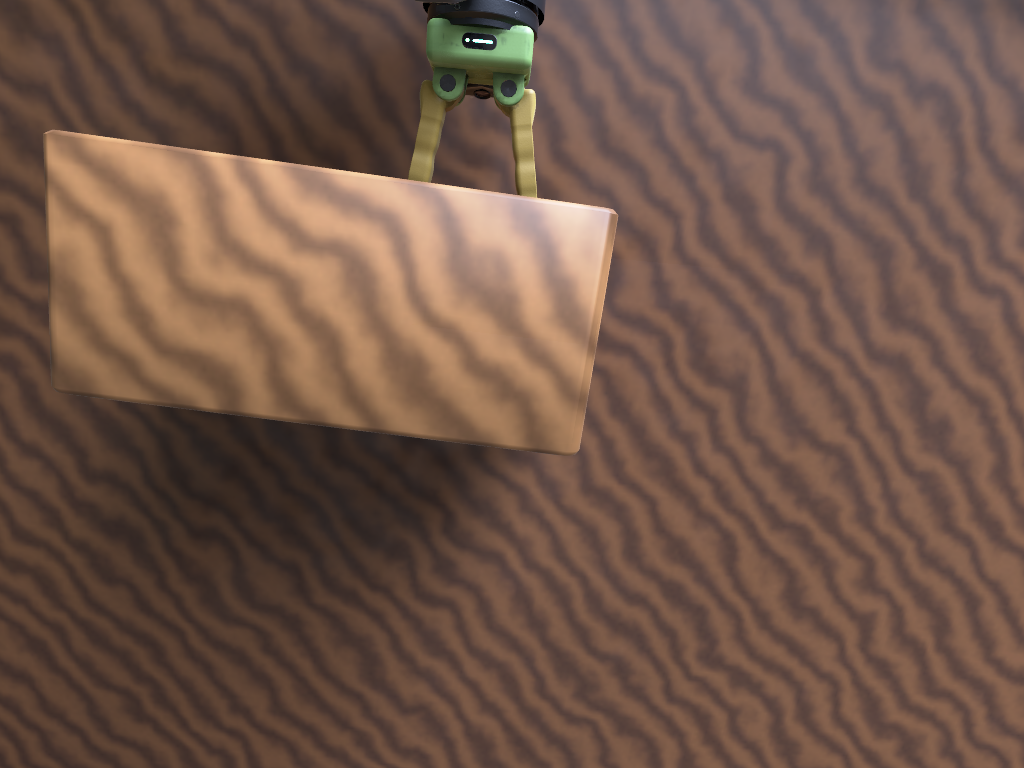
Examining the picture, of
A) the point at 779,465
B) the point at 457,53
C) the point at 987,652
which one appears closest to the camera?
the point at 457,53

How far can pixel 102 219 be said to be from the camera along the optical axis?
0.956 ft

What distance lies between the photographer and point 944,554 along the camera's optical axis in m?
0.539

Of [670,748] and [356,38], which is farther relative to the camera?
[670,748]

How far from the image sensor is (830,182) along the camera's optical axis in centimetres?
46.8

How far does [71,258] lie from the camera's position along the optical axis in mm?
295

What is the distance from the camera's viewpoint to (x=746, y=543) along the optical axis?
0.534 meters

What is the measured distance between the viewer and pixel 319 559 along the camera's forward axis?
533mm

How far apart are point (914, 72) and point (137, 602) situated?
30.48 inches

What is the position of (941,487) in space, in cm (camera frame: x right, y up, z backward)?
(37.4, -9.0, -52.5)

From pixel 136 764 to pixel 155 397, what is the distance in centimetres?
48.0

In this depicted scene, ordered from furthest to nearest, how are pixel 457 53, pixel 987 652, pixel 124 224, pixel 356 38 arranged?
pixel 987 652
pixel 356 38
pixel 457 53
pixel 124 224

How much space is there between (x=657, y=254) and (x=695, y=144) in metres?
0.086

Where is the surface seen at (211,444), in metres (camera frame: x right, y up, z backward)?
(-0.254, -0.051, -0.509)

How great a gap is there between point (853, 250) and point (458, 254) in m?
0.352

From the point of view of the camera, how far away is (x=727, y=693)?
568 mm

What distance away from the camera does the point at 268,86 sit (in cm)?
44.8

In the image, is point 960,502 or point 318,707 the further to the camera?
point 318,707

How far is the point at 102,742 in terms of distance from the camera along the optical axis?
0.572 m

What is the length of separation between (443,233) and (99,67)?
0.348 m

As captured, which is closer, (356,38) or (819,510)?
(356,38)

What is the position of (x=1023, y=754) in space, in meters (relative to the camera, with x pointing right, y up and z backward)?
(0.499, -0.361, -0.587)

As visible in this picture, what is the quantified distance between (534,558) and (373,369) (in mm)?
293
